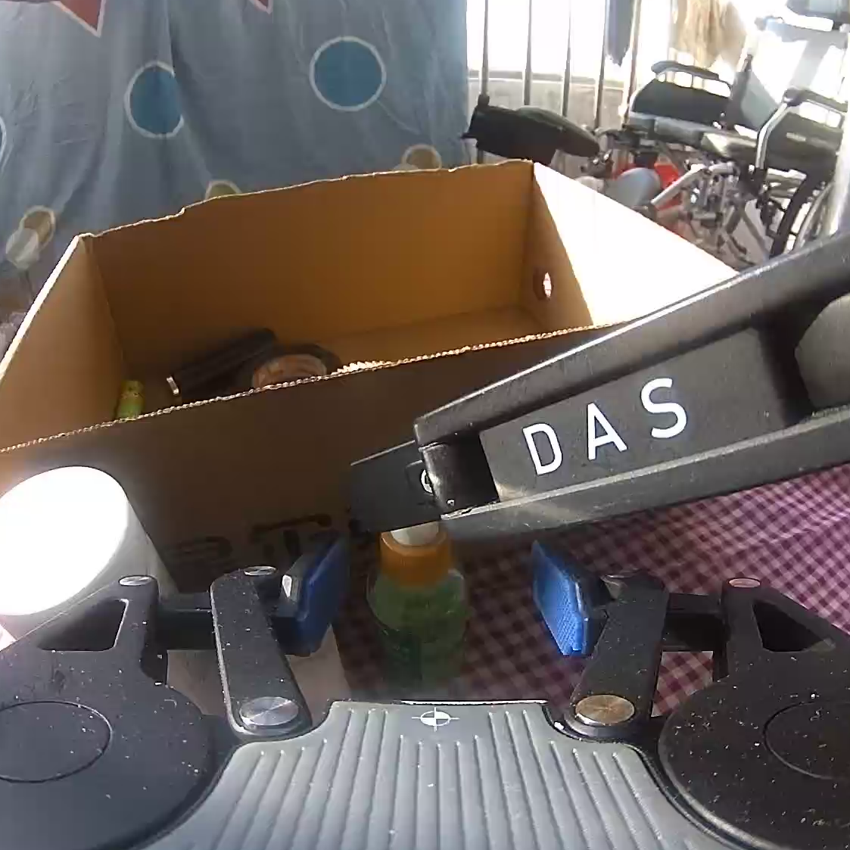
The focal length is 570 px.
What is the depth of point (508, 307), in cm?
39.4
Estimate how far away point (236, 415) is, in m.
0.144
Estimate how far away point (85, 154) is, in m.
1.115
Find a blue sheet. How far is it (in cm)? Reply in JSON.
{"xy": [172, 104], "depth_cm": 114.1}
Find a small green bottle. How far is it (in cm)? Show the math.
Pixel: (418, 615)
Opposite edges: (375, 617), (465, 597)
Span in the image = sqrt((465 - 375)^2 + (617 - 597)^2) = 92 px
Physical span ≈ 2.6 cm
Depth = focal length * physical span / span in the image = 570 * 2.6 / 92 = 16.1 cm
